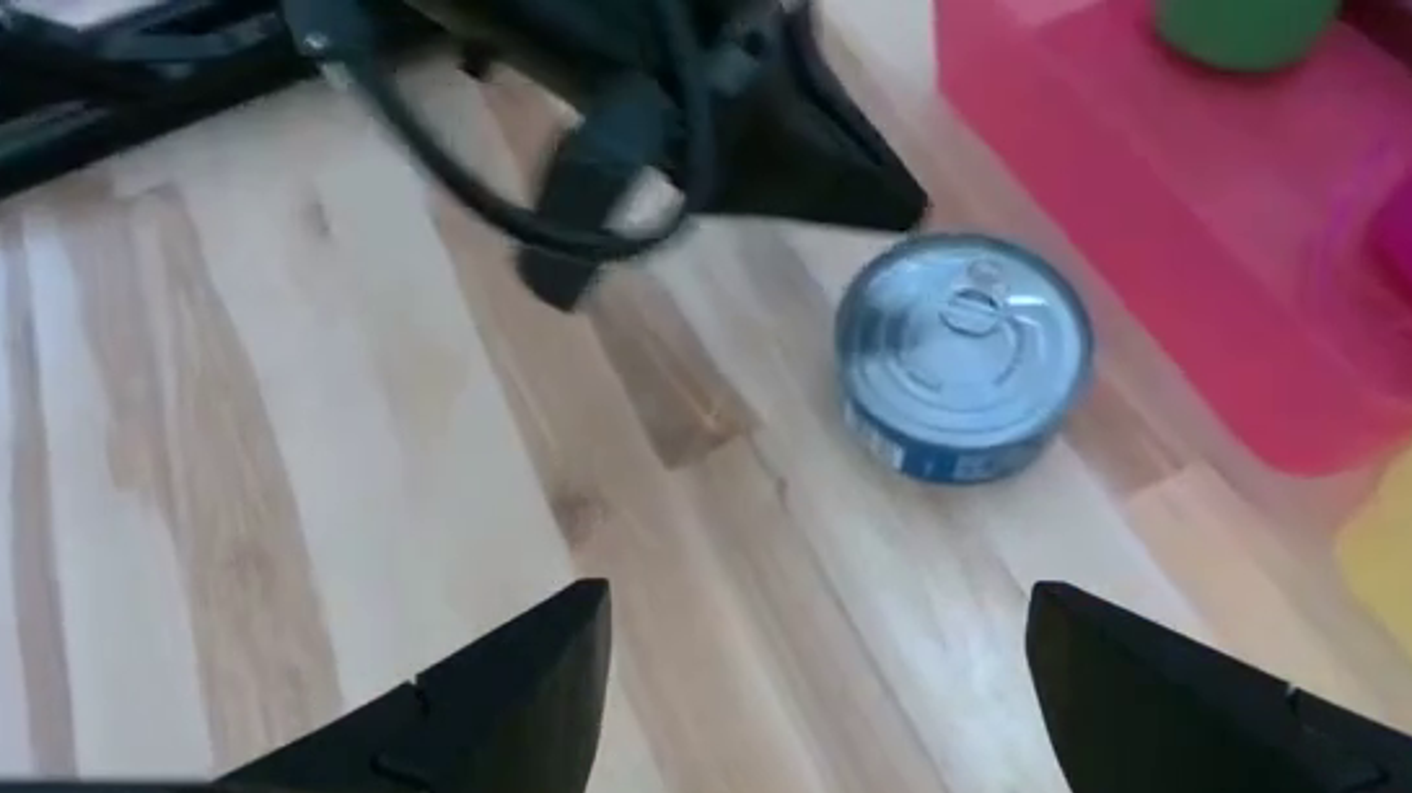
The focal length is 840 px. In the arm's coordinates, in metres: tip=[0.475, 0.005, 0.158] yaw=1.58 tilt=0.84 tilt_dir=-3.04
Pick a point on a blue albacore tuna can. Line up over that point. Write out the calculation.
Blue albacore tuna can: at (962, 314)
Going straight down, the gripper lands at: (841, 783)
Error right in the picture ≈ 0.047 m
Error up in the picture ≈ 0.136 m
Picture right, in the arm's axes = (cos(yaw), sin(yaw)) = (cos(1.58), sin(1.58)) = (-0.009, 1.000)
Picture up, in the arm's axes = (-sin(yaw), cos(yaw)) = (-1.000, -0.009)
Move = error right × picture right + error up × picture up = 0.047 × (-0.009, 1.000) + 0.136 × (-1.000, -0.009) = (-0.136, 0.046) m
Goal = tip + move = (0.475, 0.005) + (-0.136, 0.046) = (0.339, 0.051) m
Distance to move = √((-0.136)² + 0.046²) = 0.144 m
Already lined up (within 0.02 m)? 0.144 ≥ 0.02, so no
